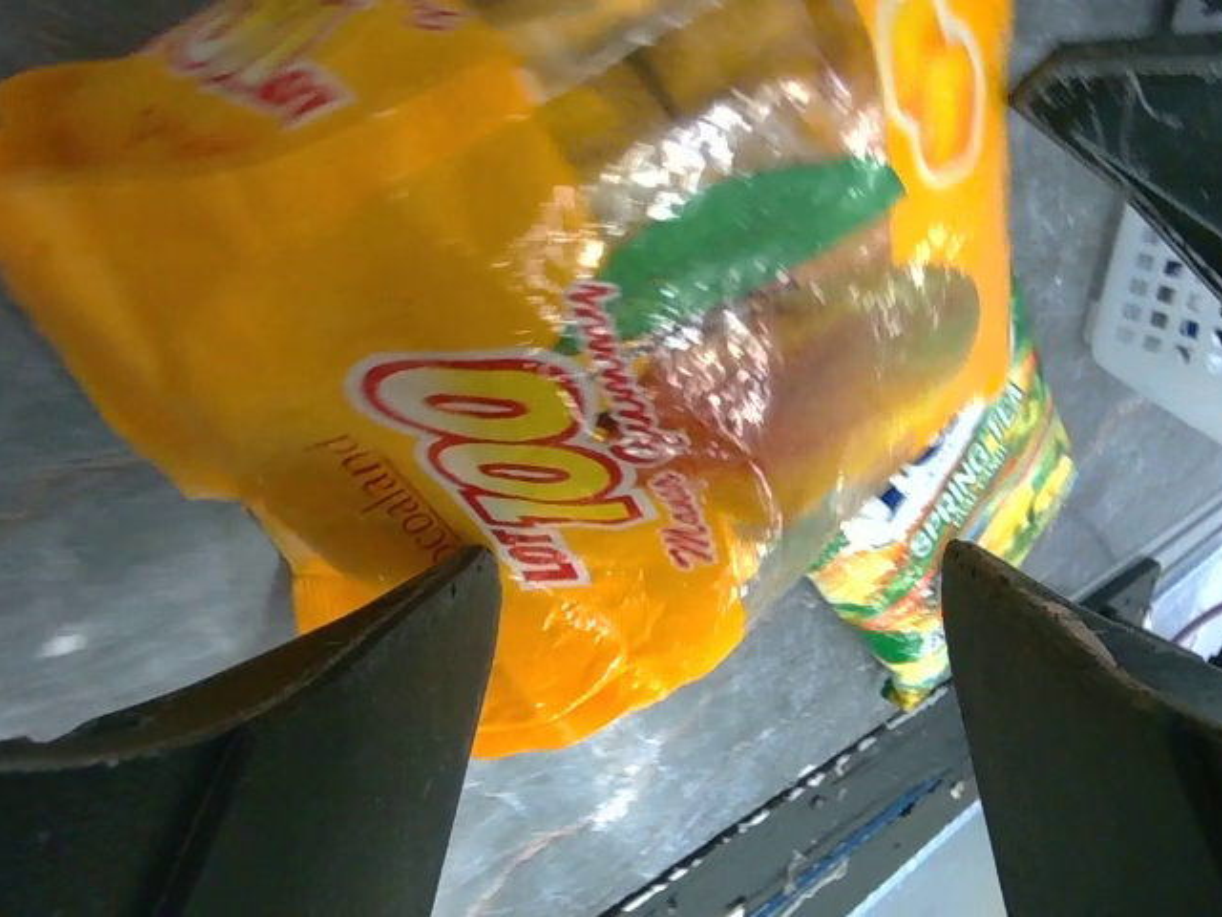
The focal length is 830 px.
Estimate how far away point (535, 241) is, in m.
0.101
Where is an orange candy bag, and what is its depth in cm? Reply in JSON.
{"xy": [480, 325], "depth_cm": 10.5}
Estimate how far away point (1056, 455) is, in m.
0.328
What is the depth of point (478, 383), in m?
0.110
